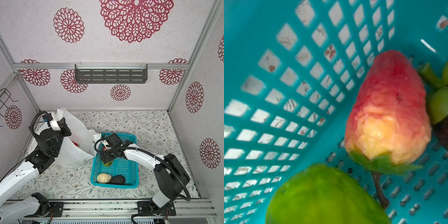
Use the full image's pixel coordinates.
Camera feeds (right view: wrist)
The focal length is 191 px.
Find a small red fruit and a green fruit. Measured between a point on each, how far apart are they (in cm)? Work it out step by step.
Small red fruit: at (387, 109), depth ≈ 8.8 cm
Green fruit: at (321, 206), depth ≈ 8.9 cm
Offset across the image ≈ 5.2 cm
Depth offset = 8.9 − 8.8 = 0.1 cm
Straight-line distance = √(offset across the image² + depth offset²) = √(5.2² + 0.1²) = 5.2 cm
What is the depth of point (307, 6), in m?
0.067
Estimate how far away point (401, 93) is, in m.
0.090
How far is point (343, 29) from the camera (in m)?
0.089
